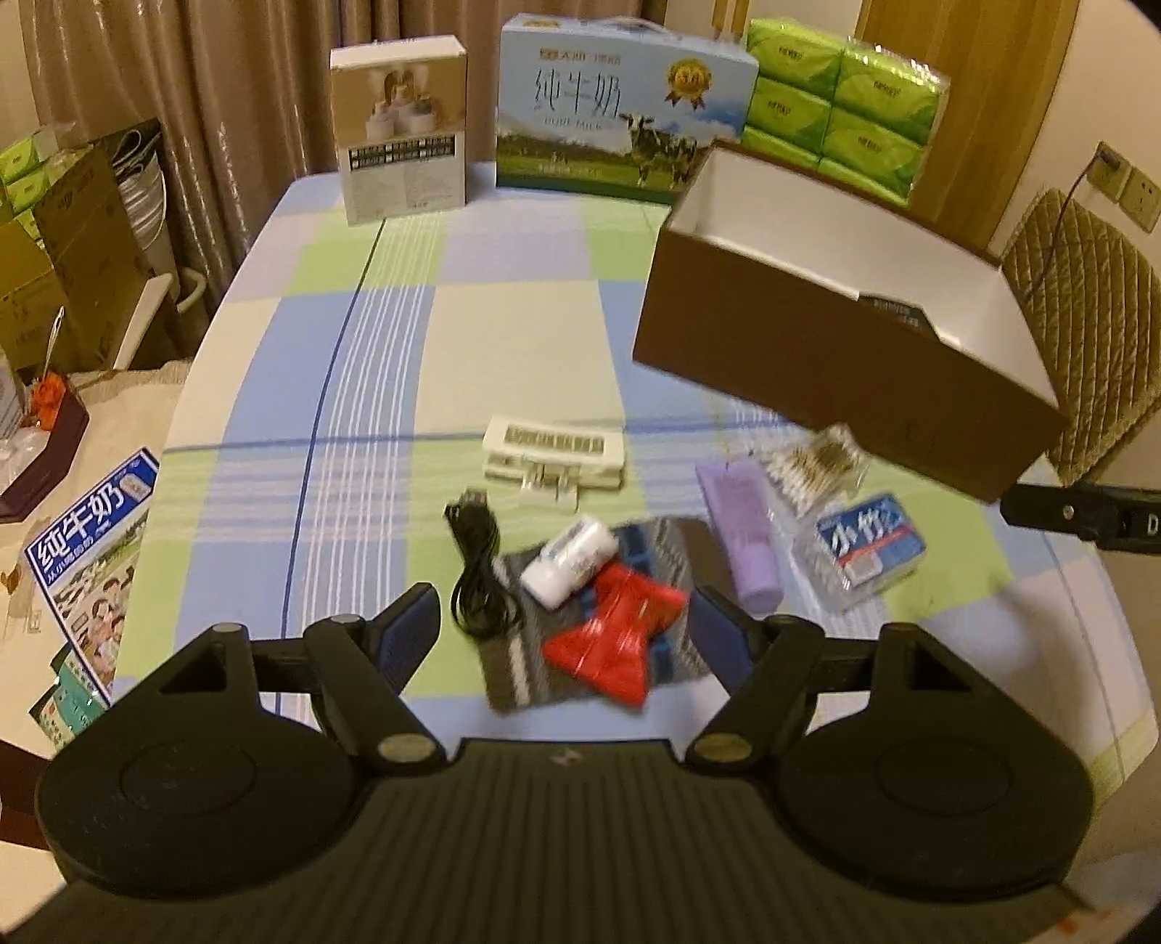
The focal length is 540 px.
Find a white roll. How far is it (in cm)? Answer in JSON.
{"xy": [570, 559], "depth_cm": 25.8}
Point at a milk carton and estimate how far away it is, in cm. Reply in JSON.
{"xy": [617, 109], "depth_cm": 48.9}
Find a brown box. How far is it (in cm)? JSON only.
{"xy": [834, 362], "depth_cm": 33.5}
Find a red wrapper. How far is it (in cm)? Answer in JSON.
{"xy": [617, 640], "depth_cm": 23.3}
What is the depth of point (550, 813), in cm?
5.0
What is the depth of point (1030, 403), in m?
0.275
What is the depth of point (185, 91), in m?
0.875
